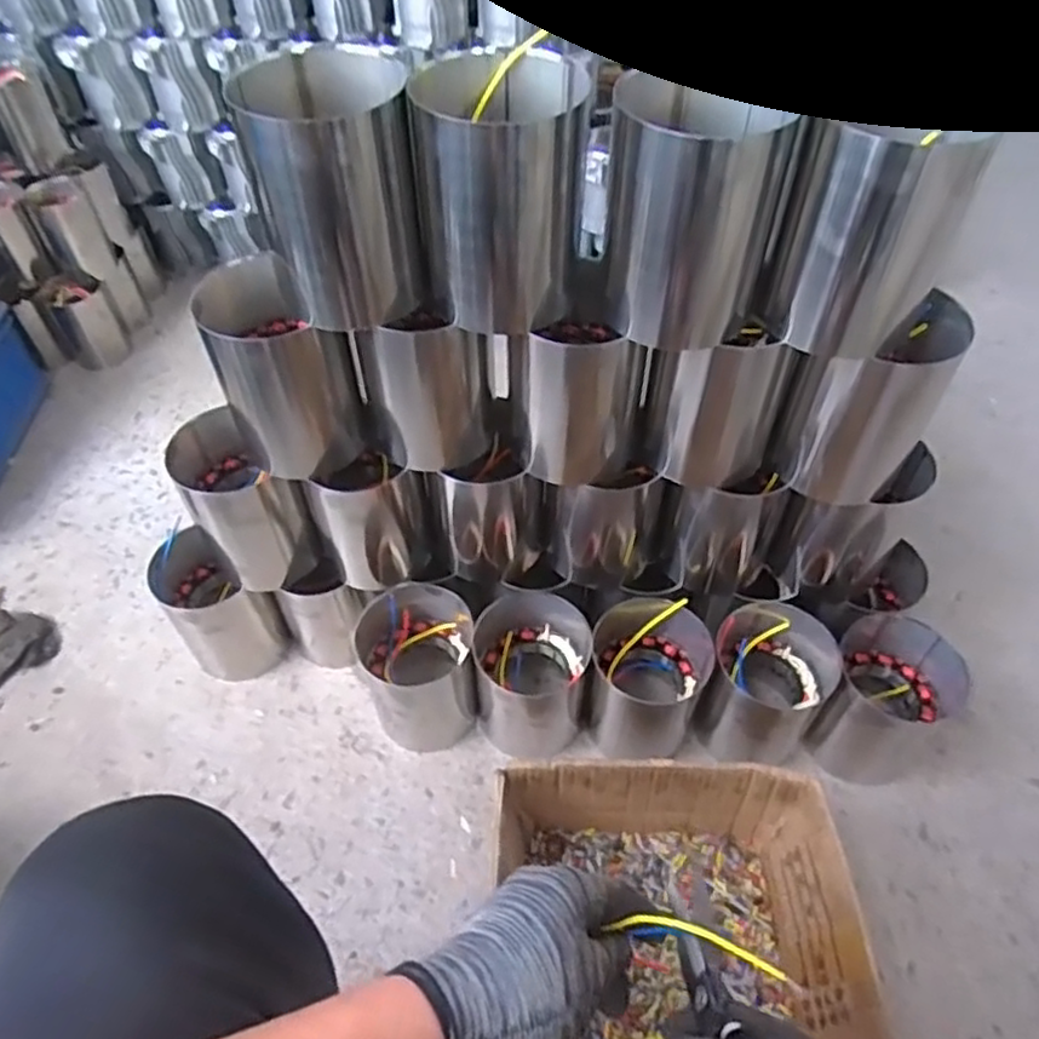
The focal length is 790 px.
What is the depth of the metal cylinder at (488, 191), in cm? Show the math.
Edge pixels: (499, 54), (499, 335)
Real span ≈ 21.3 cm
Apparent span = 335 - 54 = 281 px
Depth = focal length × real span / apparent span = 790 × 21.3 / 281 = 59.9 cm
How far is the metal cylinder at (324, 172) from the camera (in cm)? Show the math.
Edge pixels: (307, 48), (381, 325)
Real span ≈ 21.9 cm
Apparent span = √((381 - 307)² + (325 - 48)²) = 287 px
Depth = focal length × real span / apparent span = 790 × 21.9 / 287 = 60.3 cm
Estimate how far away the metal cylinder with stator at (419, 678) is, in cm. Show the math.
Edge pixels: (415, 582), (415, 752)
Real span ≈ 18.8 cm
Apparent span = 752 - 582 = 170 px
Depth = focal length × real span / apparent span = 790 × 18.8 / 170 = 87.4 cm
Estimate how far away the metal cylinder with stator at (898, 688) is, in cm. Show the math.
Edge pixels: (923, 622), (862, 784)
Real span ≈ 18.7 cm
Apparent span = √((923 - 862)² + (784 - 622)²) = 173 px
Depth = focal length × real span / apparent span = 790 × 18.7 / 173 = 85.4 cm
